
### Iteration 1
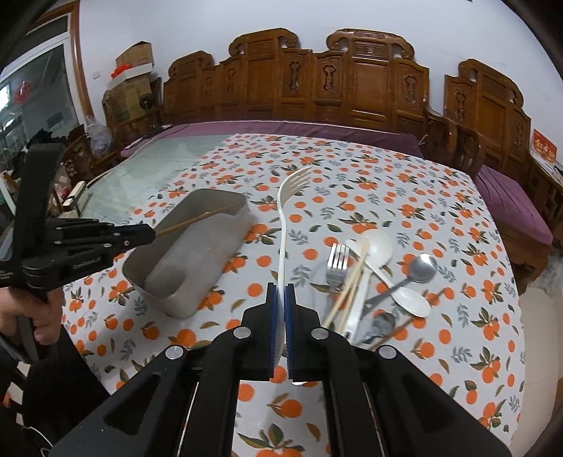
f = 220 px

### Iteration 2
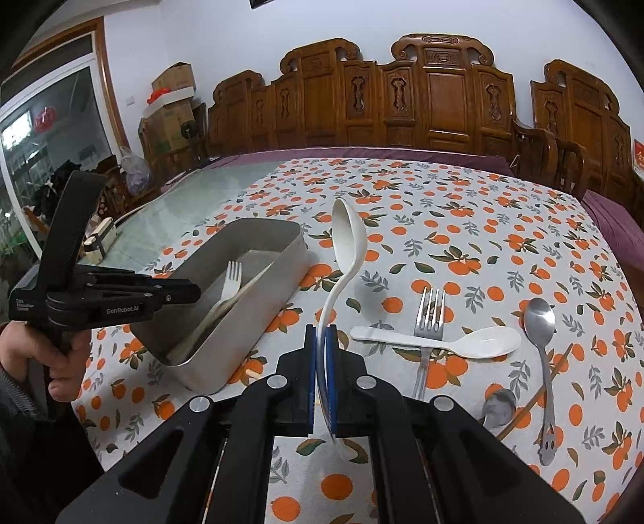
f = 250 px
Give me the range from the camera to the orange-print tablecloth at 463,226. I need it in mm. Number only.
319
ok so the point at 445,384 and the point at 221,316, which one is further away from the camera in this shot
point at 221,316
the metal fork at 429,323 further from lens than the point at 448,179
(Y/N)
N.
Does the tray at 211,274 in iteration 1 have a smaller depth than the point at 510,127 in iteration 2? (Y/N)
Y.
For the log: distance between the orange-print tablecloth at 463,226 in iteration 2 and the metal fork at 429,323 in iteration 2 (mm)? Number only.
191
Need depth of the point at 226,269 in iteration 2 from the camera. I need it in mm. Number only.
328
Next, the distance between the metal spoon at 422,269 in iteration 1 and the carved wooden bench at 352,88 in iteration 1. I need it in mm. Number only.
1185
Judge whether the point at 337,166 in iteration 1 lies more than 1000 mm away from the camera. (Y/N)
N.
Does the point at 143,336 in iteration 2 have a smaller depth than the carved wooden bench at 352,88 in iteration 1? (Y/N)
Y.
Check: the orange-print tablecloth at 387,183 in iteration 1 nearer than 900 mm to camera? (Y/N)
Y.
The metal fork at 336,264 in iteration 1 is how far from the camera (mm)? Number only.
296
